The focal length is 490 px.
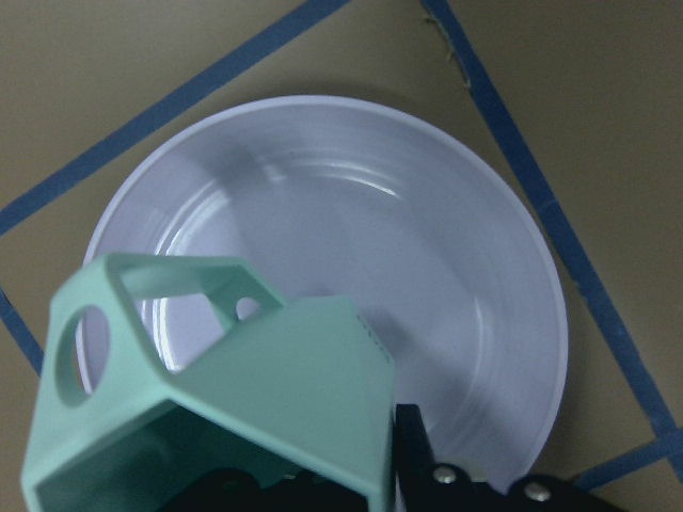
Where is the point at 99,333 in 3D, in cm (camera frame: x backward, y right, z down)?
(-20.9, -10.3, 3.2)

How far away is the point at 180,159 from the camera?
0.20m

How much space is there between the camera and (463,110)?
20.3 cm

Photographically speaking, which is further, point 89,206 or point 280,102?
point 89,206

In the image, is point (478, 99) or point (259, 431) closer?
point (259, 431)

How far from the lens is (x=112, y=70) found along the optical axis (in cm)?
21.4

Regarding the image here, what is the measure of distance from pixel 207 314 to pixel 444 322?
0.343ft

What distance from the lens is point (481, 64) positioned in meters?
0.20

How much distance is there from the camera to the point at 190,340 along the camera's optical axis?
224 millimetres

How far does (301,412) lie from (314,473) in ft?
0.05

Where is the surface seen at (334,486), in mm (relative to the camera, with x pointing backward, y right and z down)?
(-109, -2, 50)

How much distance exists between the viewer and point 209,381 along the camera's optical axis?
0.10m

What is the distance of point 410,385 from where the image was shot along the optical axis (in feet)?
0.72

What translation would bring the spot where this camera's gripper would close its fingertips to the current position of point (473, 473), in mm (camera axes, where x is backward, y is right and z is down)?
(-15, 33, 19)

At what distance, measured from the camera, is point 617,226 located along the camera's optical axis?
0.20 m

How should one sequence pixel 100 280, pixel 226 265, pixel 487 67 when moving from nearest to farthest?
pixel 100 280
pixel 226 265
pixel 487 67

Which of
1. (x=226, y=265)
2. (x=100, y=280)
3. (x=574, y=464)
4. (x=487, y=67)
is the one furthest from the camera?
(x=574, y=464)

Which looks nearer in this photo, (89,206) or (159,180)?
(159,180)

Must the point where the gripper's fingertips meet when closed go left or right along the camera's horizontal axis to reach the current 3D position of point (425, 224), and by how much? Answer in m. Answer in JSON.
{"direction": "right", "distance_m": 0.021}

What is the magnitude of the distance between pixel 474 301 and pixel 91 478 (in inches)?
5.89

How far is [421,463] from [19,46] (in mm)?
236

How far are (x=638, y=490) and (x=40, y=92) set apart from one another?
323mm

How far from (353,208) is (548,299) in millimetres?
85

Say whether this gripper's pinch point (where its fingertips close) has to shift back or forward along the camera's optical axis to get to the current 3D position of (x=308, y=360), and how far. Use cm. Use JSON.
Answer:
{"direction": "back", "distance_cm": 2.4}

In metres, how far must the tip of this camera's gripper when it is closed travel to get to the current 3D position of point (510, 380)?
0.07

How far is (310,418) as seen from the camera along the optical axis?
4.36 inches

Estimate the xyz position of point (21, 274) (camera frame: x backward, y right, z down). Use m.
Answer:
(-0.235, -0.153, 0.008)
